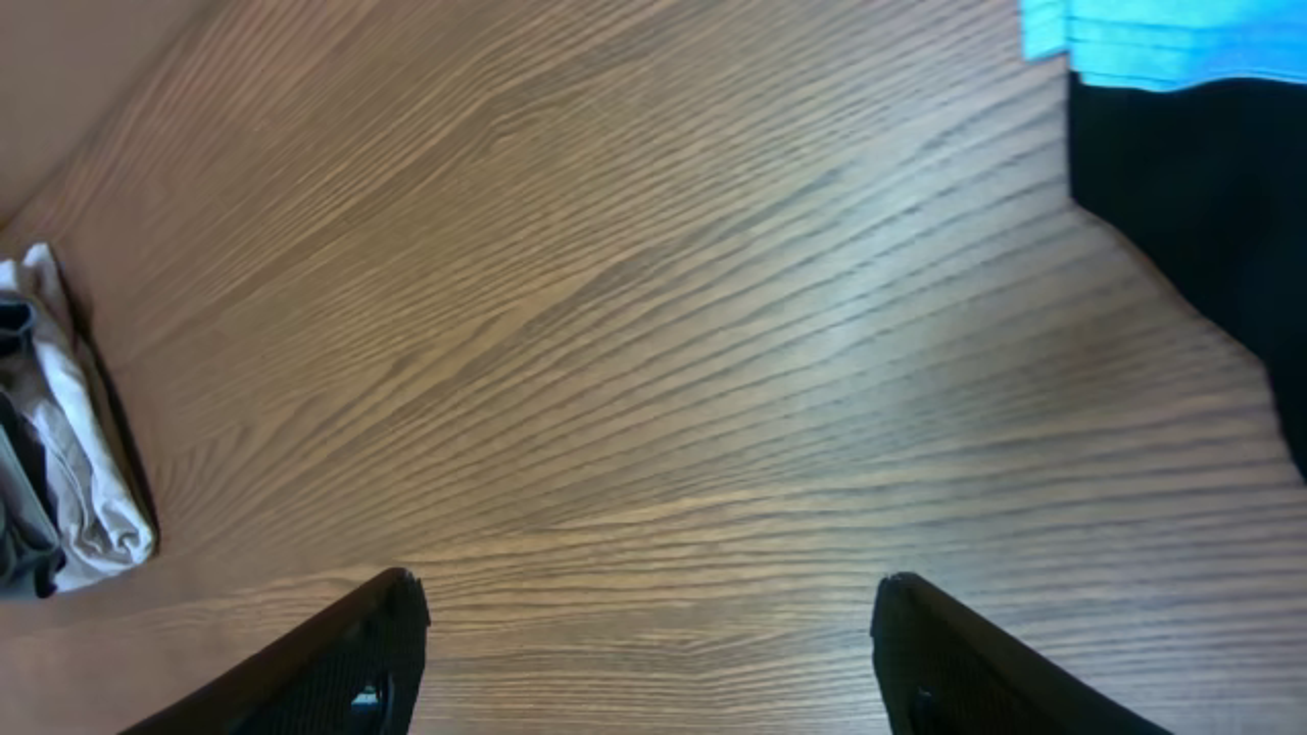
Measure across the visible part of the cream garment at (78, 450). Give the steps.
Physical span ≈ 29.3 cm
Opposite edges: (30, 247), (109, 577)
Span in pixels = √((109 − 30)² + (577 − 247)²) = 339 px
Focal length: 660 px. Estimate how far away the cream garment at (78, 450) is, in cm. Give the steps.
Depth = focal length × physical span / span in pixels = 660 × 29.3 / 339 = 57.0 cm
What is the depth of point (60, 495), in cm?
54.1
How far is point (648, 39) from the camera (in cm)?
29.2
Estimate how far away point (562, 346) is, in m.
0.34
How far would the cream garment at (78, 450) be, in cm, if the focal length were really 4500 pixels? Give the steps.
Depth = focal length × physical span / span in pixels = 4500 × 29.3 / 339 = 388.9 cm
